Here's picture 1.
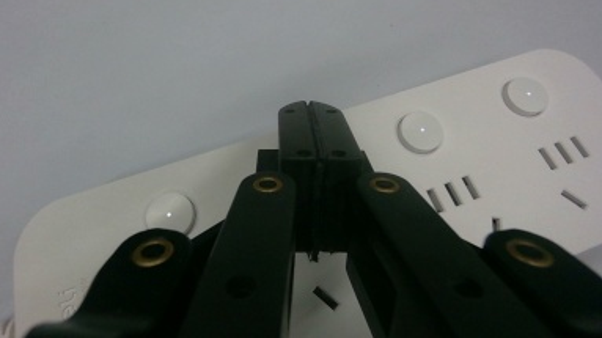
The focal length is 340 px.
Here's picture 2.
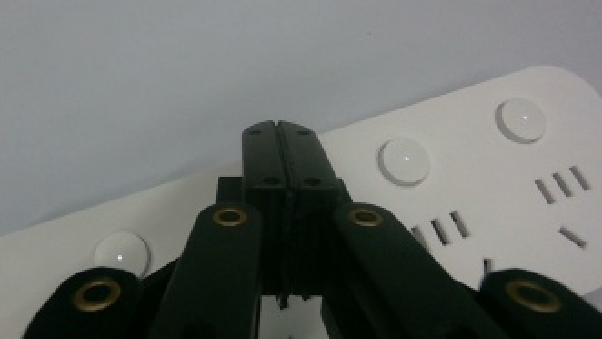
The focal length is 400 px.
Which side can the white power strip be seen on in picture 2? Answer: right
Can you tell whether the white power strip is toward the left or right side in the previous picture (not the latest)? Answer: right
